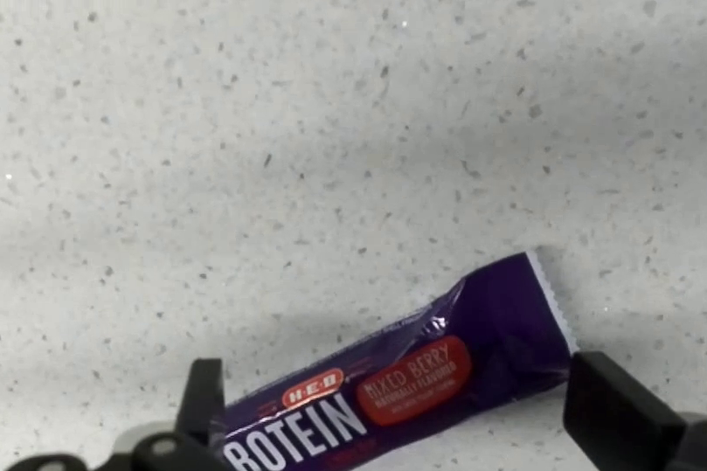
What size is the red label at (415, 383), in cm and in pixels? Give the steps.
Physical span ≈ 3.5 cm
Endpoints: (364, 411), (468, 355)
Apparent span = sqrt((468 - 364)^2 + (411 - 355)^2) = 118 px
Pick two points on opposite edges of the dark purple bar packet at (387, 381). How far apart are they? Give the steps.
Physical span ≈ 3.5 cm
Endpoints: (369, 336), (412, 440)
Apparent span = sqrt((412 - 369)^2 + (440 - 336)^2) = 113 px
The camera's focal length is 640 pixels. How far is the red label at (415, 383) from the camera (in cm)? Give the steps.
Depth = focal length * physical span / apparent span = 640 * 3.5 / 118 = 19.0 cm
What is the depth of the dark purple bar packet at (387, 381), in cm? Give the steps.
Depth = focal length * physical span / apparent span = 640 * 3.5 / 113 = 19.8 cm
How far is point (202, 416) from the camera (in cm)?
12.7
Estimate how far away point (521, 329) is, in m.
0.183
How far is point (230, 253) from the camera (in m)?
0.200
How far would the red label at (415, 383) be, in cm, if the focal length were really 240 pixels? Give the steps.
Depth = focal length * physical span / apparent span = 240 * 3.5 / 118 = 7.1 cm
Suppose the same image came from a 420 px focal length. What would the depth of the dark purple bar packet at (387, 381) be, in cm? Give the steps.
Depth = focal length * physical span / apparent span = 420 * 3.5 / 113 = 13.0 cm
